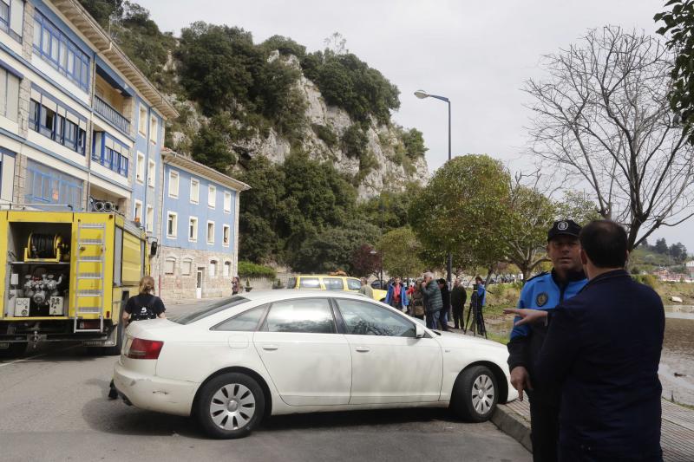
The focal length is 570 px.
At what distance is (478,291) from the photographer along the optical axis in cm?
1681

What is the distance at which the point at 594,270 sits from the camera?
2.60 meters

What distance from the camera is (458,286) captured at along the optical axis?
18609mm

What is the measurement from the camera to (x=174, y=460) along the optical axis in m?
5.09

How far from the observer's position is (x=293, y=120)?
3027 inches

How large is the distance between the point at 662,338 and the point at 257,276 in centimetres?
5622

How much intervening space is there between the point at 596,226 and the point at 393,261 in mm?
54343

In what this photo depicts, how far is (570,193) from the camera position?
1298cm

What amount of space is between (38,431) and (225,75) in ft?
225

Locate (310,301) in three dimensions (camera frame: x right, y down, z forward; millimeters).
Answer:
(-419, 798, 6426)

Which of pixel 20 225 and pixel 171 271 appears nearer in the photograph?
pixel 20 225

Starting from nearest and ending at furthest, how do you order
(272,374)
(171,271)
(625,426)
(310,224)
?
(625,426), (272,374), (171,271), (310,224)

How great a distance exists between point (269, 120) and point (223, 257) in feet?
100

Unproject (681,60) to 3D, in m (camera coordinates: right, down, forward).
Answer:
(2.92, -1.49, 4.93)

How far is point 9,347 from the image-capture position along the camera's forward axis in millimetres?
11688

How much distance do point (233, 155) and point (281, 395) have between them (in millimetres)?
62724

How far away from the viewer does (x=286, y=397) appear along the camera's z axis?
594 cm

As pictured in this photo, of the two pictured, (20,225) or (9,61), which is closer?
(20,225)

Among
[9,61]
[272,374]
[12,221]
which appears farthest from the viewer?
[9,61]

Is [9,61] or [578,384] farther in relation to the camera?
[9,61]

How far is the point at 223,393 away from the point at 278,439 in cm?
74

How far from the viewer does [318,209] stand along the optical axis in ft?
225

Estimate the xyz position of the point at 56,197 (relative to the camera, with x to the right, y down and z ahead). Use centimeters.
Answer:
(-1269, -148, 2473)
